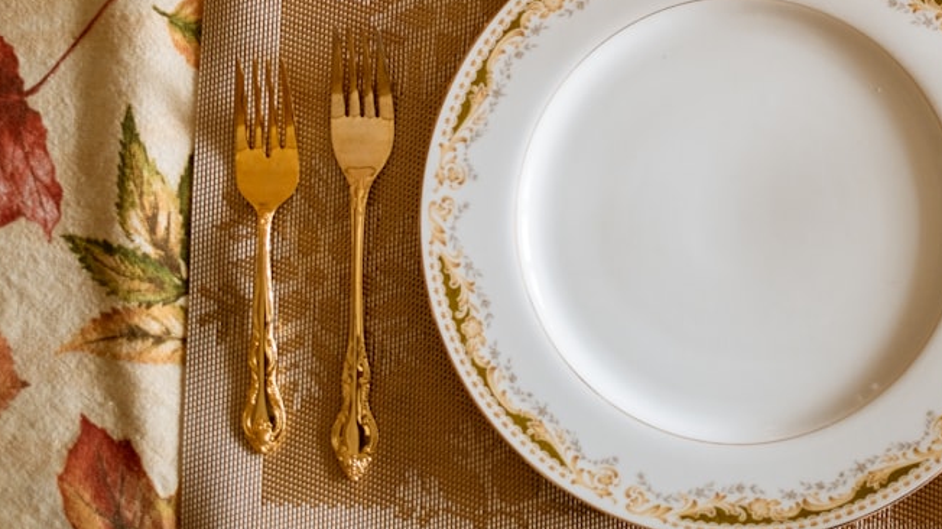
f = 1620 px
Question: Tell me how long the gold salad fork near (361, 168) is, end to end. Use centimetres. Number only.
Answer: 18.6

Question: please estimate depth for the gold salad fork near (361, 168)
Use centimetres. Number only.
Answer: 68.6

